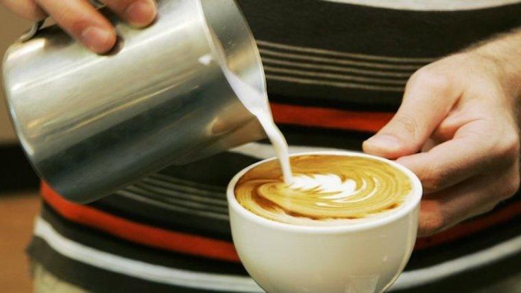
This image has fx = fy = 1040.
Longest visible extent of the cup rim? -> Best guess, 97 millimeters.
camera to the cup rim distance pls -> Roughly 510 millimeters from the viewpoint.
